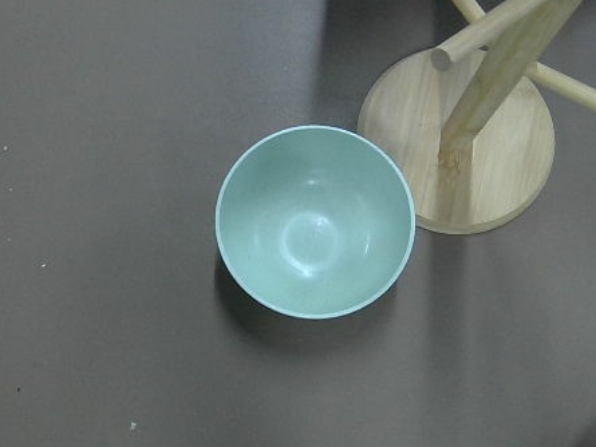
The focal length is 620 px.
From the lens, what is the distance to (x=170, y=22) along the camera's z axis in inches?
20.13

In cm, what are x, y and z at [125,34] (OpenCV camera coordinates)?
(-14.2, -15.5, 50.9)

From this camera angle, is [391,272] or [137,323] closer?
[391,272]

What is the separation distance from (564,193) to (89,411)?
1.275ft

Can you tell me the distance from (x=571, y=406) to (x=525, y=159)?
0.181 m

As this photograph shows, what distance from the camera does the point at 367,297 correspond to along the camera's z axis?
40.5cm

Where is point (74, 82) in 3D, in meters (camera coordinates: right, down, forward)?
(-0.180, -0.114, 0.499)

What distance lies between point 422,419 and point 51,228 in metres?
0.310

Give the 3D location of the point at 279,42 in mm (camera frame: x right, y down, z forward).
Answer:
(-15, -147, 507)

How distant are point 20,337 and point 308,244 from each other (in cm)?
22.4

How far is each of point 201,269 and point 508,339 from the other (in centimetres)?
23.0

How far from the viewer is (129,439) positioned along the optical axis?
17.08 inches

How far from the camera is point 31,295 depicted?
1.504 ft

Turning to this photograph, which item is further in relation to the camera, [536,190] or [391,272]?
[536,190]

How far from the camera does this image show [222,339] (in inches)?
17.74

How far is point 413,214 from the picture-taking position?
16.30 inches

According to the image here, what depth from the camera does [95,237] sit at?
1.538 ft

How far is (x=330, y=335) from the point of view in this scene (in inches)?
17.77

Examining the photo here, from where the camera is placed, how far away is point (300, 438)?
1.424 feet

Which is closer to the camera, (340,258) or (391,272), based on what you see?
(391,272)

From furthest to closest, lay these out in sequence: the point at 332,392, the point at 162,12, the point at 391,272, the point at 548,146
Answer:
the point at 162,12, the point at 548,146, the point at 332,392, the point at 391,272

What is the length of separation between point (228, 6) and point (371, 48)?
123mm

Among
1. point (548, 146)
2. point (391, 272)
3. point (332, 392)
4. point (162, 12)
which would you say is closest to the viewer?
point (391, 272)
